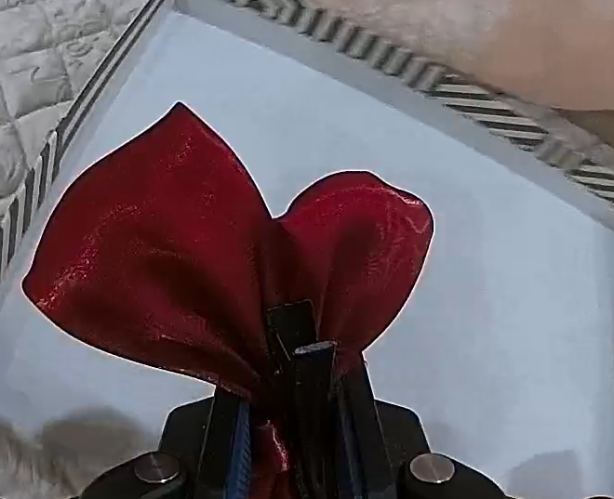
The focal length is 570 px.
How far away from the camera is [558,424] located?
25.9 cm

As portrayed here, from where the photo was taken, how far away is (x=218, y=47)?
274mm

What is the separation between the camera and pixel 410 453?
0.278 ft

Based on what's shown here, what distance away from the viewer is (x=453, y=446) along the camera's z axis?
0.232 m

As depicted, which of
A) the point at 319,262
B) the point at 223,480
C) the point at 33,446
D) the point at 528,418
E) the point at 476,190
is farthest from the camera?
the point at 476,190

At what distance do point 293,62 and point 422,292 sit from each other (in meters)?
0.133

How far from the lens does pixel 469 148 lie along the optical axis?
313 millimetres

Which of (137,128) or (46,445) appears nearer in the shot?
(46,445)

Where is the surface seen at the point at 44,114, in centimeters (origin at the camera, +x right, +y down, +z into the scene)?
(-11.7, -5.9, 23.2)

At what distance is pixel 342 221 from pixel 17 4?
241mm

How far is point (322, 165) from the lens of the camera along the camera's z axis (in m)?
0.268

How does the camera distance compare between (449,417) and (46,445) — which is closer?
(46,445)

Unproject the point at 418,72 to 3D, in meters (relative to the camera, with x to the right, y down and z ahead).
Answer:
(0.056, -0.089, 0.276)

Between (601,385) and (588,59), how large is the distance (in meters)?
0.198

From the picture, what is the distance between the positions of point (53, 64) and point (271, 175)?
0.388ft

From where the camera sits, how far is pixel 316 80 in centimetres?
28.8

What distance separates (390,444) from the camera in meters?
0.087
